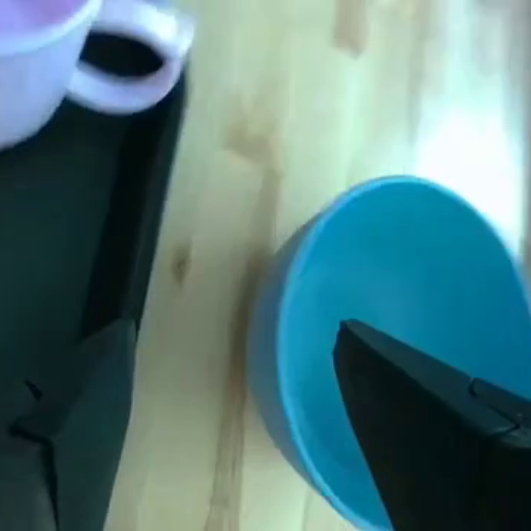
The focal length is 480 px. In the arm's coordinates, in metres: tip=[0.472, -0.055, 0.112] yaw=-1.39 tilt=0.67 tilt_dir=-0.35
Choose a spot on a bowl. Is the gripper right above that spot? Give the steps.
Bowl: pixel (416, 269)
Where the gripper would land: (127, 355)
Error right in the image ≈ 0.160 m
Error up in the image ≈ 0.049 m
Image right, in the arm's axes = (cos(yaw), sin(yaw)) = (cos(-1.39), sin(-1.39)) = (0.180, -0.984)
Image up, in the arm's axes = (-sin(yaw), cos(yaw)) = (0.984, 0.180)
Move = error right · image right + error up · image up = 0.160 · (0.180, -0.984) + 0.049 · (0.984, 0.180) = (0.077, -0.149) m
New position = tip + move = (0.472, -0.055) + (0.077, -0.149) = (0.549, -0.204) m
Distance to move = √(0.077² + (-0.149)²) = 0.168 m
Lined up (within 0.02 m)? 0.168 ≥ 0.02, so no
